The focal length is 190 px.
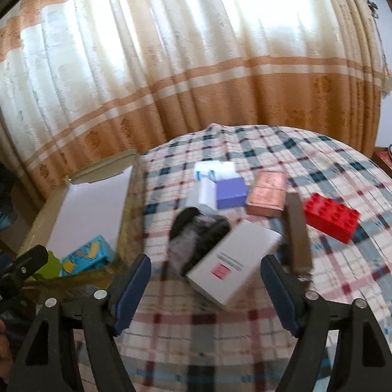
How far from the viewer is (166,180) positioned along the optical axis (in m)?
0.33

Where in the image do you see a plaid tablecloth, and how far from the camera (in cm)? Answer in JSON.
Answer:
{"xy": [309, 168], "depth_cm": 23.9}

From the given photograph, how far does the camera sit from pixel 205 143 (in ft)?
1.30

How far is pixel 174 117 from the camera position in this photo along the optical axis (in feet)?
1.97

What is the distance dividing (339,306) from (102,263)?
187 millimetres

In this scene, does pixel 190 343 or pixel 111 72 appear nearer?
pixel 190 343

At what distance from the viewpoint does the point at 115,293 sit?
7.1 centimetres

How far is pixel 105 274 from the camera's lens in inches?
5.34

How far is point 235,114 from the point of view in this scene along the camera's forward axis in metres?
0.56

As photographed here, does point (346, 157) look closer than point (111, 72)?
Yes

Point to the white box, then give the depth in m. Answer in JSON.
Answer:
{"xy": [233, 260], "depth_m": 0.138}

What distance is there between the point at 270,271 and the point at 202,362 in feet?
0.28

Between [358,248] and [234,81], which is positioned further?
[234,81]

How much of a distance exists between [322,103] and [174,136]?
2.031 ft

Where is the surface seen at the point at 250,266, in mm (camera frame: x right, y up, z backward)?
(40, -53, -129)

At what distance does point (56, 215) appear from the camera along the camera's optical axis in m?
0.29

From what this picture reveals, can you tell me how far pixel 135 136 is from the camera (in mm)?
659

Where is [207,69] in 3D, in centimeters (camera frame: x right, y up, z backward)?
(3.1, 39.6, -48.5)

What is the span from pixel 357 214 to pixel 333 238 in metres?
0.04
